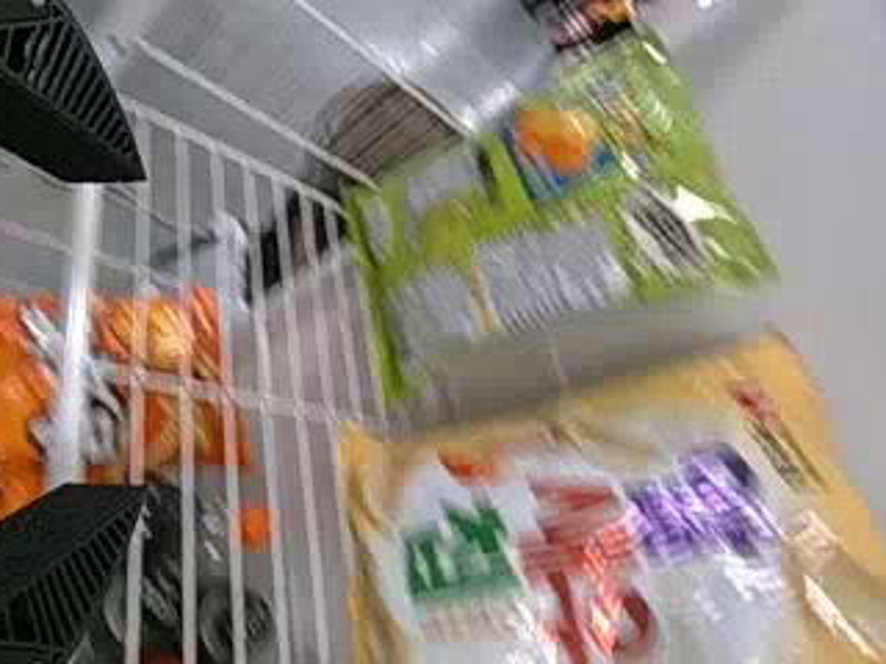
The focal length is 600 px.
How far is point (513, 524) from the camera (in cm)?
27.2
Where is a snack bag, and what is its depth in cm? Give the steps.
Pixel: (610, 529)
Edges: (350, 505), (857, 497)
Size in the image = √((857 - 350)² + (505 - 497)²) = 507 px
Real size ≈ 22.1 cm
Distance = focal length · real size / size in the image = 600 · 22.1 / 507 = 26.2 cm
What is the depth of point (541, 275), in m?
0.328
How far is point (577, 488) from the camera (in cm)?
27.3
